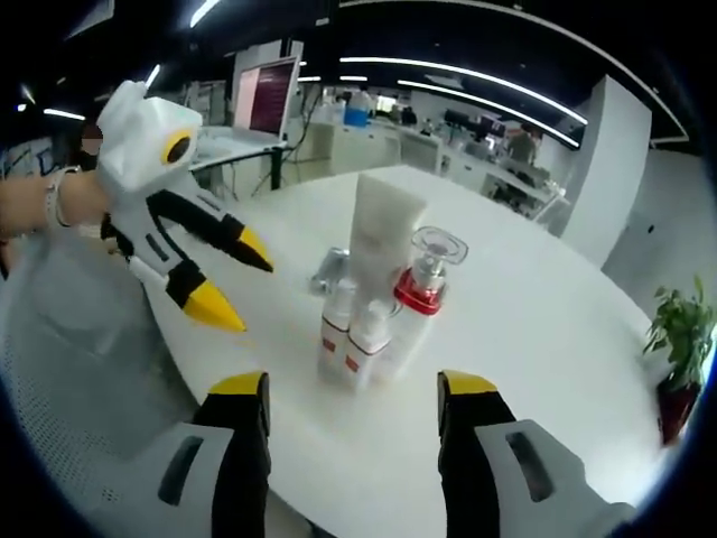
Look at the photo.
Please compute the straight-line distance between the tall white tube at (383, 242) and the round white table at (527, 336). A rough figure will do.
Roughly 327 mm.
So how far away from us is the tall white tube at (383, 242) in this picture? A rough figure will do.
That's 176 mm.
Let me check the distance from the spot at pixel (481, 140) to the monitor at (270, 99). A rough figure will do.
Straight line: 4349 mm.
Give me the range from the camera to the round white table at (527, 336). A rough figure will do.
Close to 310 mm.
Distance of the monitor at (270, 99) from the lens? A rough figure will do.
It's 483 mm away.
